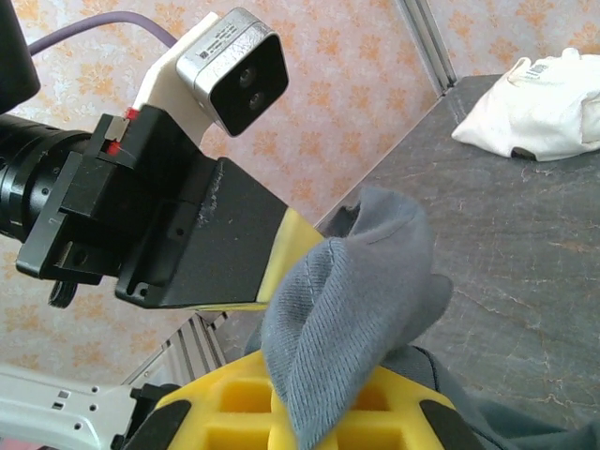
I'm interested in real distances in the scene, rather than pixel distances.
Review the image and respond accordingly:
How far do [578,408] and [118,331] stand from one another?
2.227 feet

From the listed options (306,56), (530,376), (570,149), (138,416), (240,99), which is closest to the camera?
(240,99)

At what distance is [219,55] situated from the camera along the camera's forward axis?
150 millimetres

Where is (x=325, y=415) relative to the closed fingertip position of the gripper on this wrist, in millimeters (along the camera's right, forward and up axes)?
(3, -36, 5)

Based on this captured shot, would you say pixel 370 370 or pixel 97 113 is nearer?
pixel 370 370

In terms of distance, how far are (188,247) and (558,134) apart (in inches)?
18.95

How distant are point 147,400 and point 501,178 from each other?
20.34 inches

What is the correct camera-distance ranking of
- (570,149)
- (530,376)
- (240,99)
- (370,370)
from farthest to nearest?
1. (570,149)
2. (530,376)
3. (240,99)
4. (370,370)

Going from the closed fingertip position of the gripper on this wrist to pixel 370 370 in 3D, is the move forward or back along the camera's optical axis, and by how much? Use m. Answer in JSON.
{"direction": "back", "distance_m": 0.031}

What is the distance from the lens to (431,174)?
0.595m

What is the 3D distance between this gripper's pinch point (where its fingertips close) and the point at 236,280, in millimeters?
49

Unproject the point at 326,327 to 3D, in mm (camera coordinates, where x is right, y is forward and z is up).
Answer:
(4, 62, -18)

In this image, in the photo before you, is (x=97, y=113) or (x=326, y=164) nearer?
(x=97, y=113)

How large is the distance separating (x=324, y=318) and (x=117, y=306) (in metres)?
0.695

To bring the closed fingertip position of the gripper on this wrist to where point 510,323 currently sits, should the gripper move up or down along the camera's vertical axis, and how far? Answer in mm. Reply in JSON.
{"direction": "down", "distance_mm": 68}

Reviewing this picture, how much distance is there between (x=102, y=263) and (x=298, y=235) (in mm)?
72

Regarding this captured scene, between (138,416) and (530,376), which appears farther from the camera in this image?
(138,416)

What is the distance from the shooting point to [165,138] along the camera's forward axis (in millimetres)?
130

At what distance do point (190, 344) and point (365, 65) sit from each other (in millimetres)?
630

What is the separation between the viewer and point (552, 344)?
1.091 ft

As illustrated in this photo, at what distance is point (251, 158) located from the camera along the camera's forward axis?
68.4 centimetres

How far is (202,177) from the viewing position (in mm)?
140

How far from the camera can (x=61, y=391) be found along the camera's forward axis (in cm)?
35.4

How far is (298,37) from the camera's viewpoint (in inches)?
25.74

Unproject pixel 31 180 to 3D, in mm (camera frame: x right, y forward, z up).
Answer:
(-107, 143, 16)

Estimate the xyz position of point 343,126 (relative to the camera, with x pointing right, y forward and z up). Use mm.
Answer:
(81, 747, 195)

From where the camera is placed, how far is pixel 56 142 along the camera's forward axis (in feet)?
0.479
